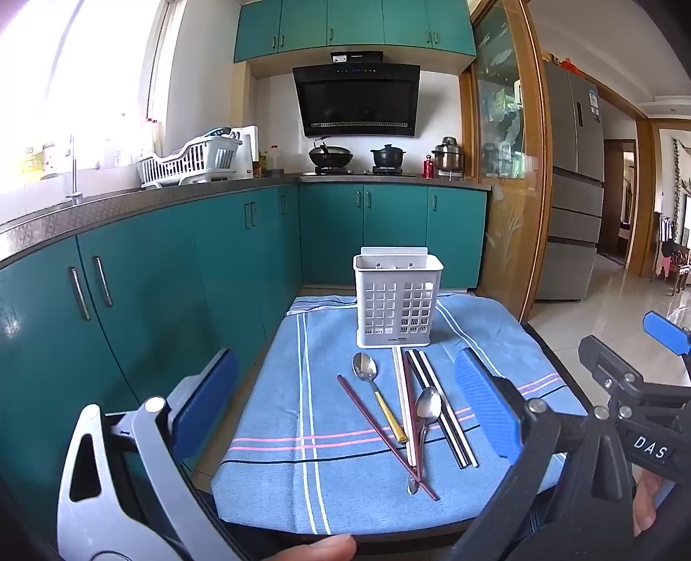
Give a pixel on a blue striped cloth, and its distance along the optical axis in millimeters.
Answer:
(337,466), 247 millimeters

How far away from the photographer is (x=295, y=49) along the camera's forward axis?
1353 mm

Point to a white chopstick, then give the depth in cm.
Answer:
[404,401], 34.0 cm

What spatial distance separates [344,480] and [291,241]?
145.9cm

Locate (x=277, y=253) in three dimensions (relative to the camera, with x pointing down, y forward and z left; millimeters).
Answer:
(-109, 1348, 348)

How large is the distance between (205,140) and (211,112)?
36.09 inches

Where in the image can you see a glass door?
[505,173]

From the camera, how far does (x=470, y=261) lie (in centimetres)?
172.2

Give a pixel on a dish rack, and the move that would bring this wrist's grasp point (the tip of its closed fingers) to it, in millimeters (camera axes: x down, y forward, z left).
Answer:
[190,162], offset (-443, 659, 562)

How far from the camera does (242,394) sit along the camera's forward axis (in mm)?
882

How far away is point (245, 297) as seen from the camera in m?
0.987

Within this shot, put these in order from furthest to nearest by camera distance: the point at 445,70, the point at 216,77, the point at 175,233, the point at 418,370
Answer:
the point at 445,70 > the point at 216,77 > the point at 175,233 > the point at 418,370

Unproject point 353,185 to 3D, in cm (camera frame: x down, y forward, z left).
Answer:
(-56.0, 161.8, -5.5)

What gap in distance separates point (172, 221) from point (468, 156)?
210.2 cm

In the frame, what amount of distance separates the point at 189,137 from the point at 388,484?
1689 mm

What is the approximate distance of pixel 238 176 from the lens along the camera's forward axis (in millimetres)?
1064

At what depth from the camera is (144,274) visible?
0.461 meters

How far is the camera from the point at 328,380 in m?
0.390

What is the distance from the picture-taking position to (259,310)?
44.36 inches

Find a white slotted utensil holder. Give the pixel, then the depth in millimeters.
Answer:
[395,302], 434 millimeters

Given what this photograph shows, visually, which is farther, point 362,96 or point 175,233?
point 362,96

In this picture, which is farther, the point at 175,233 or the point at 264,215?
the point at 264,215

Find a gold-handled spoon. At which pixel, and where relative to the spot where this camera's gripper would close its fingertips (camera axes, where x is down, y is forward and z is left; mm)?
(369,376), offset (125, 261, -38)
